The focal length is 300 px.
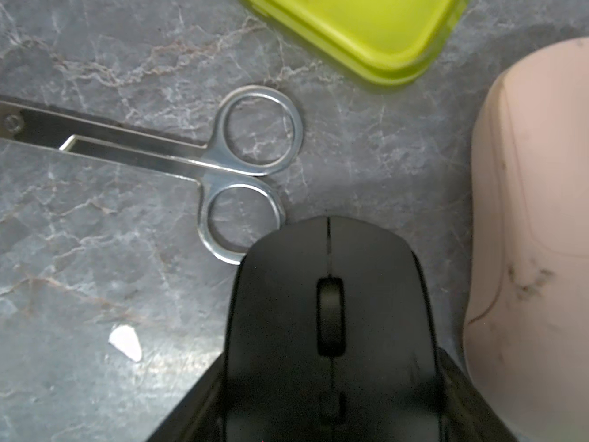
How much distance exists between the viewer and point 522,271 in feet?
0.22

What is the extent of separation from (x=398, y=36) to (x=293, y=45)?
0.04 meters

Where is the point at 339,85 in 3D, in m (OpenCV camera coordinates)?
(0.015, -0.041, 0.093)

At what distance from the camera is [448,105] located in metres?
0.09

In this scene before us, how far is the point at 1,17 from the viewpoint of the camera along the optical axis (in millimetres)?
103

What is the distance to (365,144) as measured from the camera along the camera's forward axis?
0.09 meters

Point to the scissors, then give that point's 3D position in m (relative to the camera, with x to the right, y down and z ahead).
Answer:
[153,150], at (-0.045, -0.022, 0.101)

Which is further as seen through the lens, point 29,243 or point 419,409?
point 29,243

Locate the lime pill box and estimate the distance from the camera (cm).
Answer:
(355, 4), 7.4 cm

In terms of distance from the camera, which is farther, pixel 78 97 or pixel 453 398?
pixel 78 97

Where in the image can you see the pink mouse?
[585, 265]

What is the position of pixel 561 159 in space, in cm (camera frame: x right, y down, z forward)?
(6.2, -1.3, 6.2)

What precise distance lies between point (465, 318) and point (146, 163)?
0.365ft

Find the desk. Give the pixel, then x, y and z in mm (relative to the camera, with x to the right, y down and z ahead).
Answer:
(11,265), at (-91, 13, 109)

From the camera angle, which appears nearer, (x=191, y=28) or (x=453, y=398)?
(x=453, y=398)

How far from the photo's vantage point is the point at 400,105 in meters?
0.09

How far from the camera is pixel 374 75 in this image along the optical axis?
0.258 ft

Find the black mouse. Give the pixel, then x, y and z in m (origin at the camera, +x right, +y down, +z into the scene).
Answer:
(328, 274), at (0.010, 0.013, 0.081)

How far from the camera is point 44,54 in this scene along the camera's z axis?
0.10 m

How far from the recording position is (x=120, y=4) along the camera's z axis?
0.323ft

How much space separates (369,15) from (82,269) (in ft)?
0.37

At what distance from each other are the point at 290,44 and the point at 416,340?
91mm
